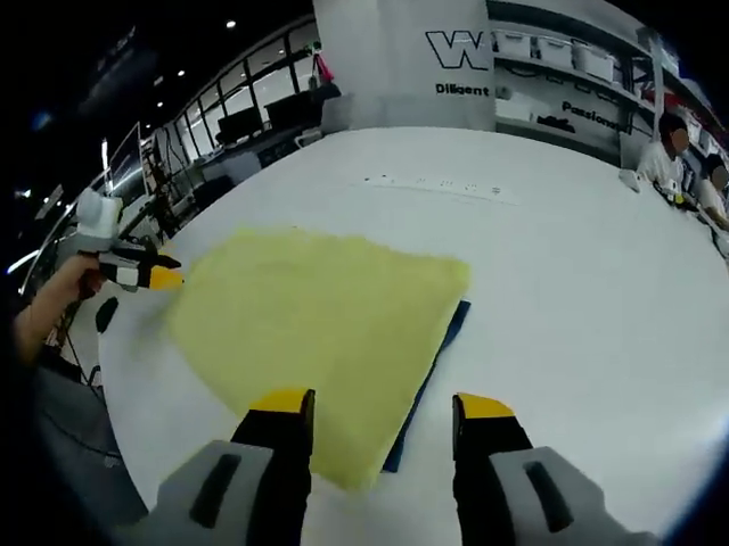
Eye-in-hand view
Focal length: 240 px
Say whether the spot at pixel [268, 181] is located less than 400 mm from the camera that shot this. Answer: no
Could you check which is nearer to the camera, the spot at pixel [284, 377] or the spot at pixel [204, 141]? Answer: the spot at pixel [284, 377]
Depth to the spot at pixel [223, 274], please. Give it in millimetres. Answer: 275 mm
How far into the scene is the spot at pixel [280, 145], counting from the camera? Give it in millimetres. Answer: 1820 mm
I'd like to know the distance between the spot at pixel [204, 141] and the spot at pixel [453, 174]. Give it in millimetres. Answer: 6051 mm
